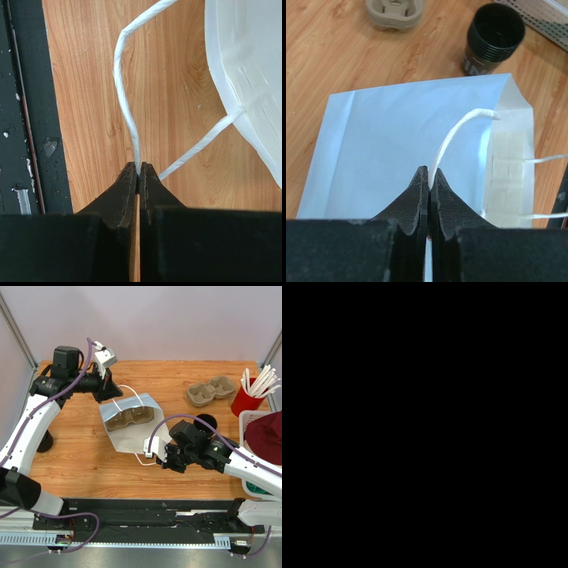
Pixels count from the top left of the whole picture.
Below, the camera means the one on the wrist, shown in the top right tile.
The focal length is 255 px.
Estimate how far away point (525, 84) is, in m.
0.54
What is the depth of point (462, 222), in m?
0.07
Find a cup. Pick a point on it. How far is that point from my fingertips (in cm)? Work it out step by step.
Where the fingertips would meet: at (430, 176), depth ≈ 14.9 cm
Cup: at (495, 35), depth ≈ 46.3 cm
Ahead = object depth − fingertip depth = 46.3 − 14.9 = 31.4 cm
Right of the fingertips ≈ 11.7 cm
Down from the fingertips ≈ -21.6 cm
Total distance = √(ahead² + right² + down²) = √(31.4² + 11.7² + (-21.6)²) = 39.9 cm
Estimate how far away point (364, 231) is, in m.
0.03
